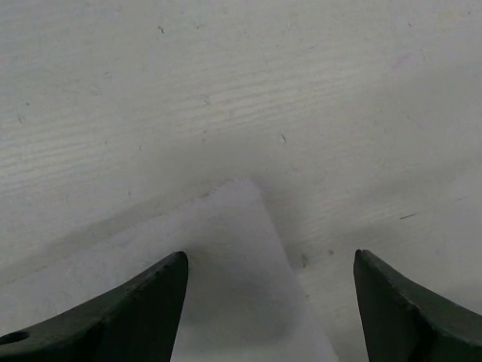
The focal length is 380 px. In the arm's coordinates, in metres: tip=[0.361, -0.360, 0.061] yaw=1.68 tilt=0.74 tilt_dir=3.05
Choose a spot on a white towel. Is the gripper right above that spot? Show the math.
White towel: pixel (254, 359)
Going straight down, the gripper lands at: (259, 231)
Offset right in the picture ≈ -0.003 m
Offset up in the picture ≈ -0.071 m
Picture right, in the arm's axes = (cos(yaw), sin(yaw)) = (cos(1.68), sin(1.68)) = (-0.109, 0.994)
Picture up, in the arm's axes = (-sin(yaw), cos(yaw)) = (-0.994, -0.109)
Move = offset right × picture right + offset up × picture up = -0.003 × (-0.109, 0.994) + (-0.071) × (-0.994, -0.109) = (0.071, 0.005) m
New position = tip + move = (0.361, -0.360) + (0.071, 0.005) = (0.432, -0.355) m
Length of the move = √(0.071² + 0.005²) = 0.071 m
Lined up (within 0.02 m)? 0.071 ≥ 0.02, so no
